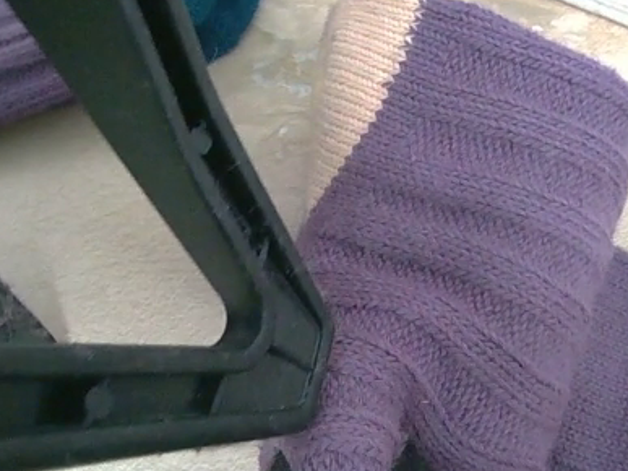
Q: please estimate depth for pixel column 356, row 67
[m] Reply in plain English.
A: Depth: 0.104 metres.
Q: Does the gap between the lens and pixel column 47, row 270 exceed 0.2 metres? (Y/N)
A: N
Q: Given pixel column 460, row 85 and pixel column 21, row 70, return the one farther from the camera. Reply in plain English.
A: That would be pixel column 21, row 70.
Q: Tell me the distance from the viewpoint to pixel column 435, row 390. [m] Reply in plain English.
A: The camera is 0.089 metres from pixel column 435, row 390.
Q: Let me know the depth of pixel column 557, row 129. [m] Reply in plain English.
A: About 0.098 metres.
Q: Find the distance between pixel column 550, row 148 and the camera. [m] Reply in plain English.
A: 0.098 metres or so.
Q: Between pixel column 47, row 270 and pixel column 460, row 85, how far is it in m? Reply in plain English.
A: Looks like 0.093 metres.
